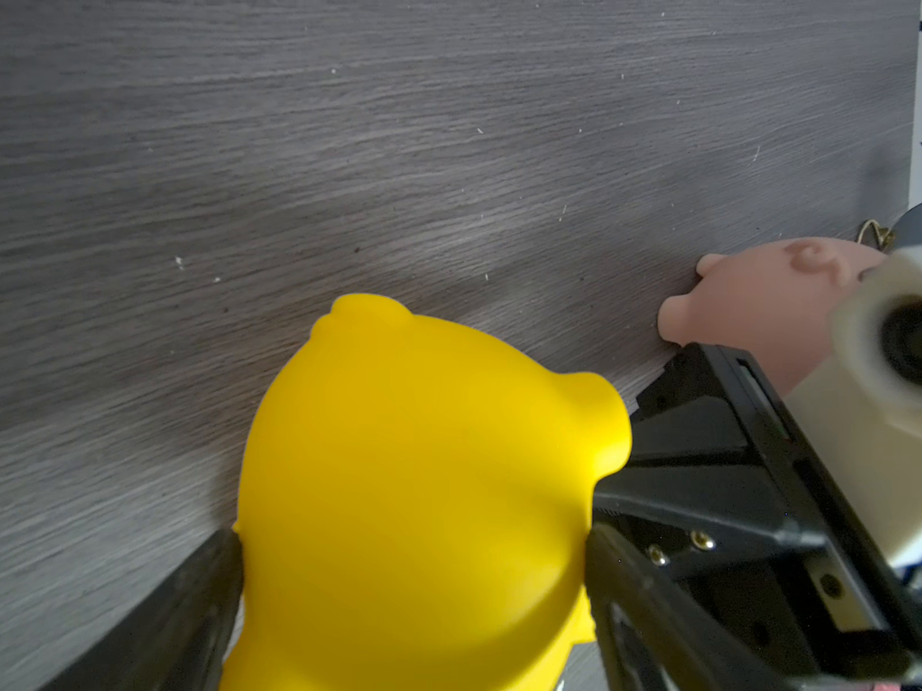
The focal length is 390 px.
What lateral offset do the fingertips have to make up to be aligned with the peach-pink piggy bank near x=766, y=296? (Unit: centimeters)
Something like 19 cm to the right.
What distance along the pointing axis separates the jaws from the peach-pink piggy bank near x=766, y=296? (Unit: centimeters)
About 12 cm along the axis.
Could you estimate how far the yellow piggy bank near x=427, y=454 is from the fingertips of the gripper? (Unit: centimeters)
Around 3 cm, I'd say.
